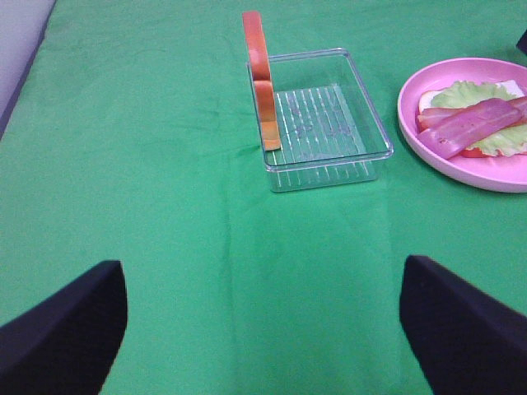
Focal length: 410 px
- How far to the left or right of where the gripper is pointing is the plate located at x=502, y=174 (mm)?
= right 262
- Give the along-axis distance from the fingertip plane to the plate located at x=502, y=174. [mm] Digits only.
= 308
